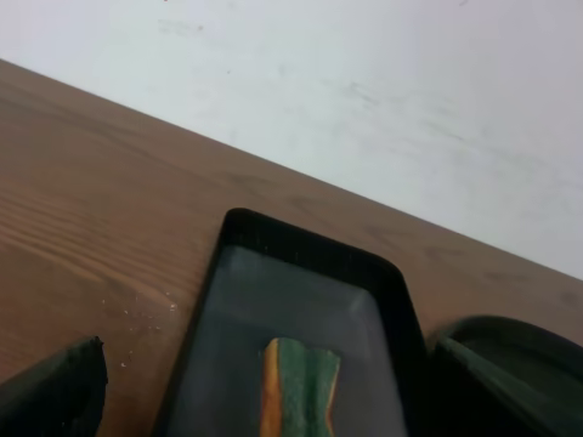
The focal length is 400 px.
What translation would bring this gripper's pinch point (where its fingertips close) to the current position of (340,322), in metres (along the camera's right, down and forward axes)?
(0.052, 0.062, 0.274)

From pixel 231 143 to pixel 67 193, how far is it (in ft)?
0.88

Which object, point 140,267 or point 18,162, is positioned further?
point 18,162

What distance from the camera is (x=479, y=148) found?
1.929 ft

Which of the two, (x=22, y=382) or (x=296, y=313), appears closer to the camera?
(x=22, y=382)

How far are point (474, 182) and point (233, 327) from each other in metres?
0.46

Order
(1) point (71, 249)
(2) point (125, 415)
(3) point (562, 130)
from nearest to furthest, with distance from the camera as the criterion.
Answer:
(2) point (125, 415) < (1) point (71, 249) < (3) point (562, 130)

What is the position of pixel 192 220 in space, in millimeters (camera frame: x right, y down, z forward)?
(-104, 2, 409)

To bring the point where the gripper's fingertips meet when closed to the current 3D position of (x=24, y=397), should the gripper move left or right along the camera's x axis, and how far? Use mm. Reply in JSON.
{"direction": "left", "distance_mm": 38}

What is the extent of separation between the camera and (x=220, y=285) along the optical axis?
0.35 m

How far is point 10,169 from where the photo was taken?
0.36 m

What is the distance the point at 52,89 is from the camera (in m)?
0.53

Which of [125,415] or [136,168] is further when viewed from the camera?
[136,168]

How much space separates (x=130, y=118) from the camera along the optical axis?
0.55 metres

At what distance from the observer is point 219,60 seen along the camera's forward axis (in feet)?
1.73

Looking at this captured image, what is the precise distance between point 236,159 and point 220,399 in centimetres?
37.2

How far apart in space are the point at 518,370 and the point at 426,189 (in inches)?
11.48

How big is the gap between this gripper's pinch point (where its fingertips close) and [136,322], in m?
0.22

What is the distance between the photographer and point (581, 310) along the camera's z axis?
1.961 feet

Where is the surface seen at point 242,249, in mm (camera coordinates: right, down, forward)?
(-50, 31, 398)

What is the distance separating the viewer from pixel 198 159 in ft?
1.72

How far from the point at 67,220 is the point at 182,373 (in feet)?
0.59

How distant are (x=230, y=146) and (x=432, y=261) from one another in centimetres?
33.2

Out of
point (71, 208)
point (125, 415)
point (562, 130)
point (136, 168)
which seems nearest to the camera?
point (125, 415)

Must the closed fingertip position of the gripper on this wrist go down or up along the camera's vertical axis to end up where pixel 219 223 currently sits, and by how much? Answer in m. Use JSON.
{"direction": "up", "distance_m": 0.028}

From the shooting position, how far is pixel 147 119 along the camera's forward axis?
563 mm

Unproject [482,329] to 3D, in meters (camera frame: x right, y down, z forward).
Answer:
(0.200, 0.117, 0.425)
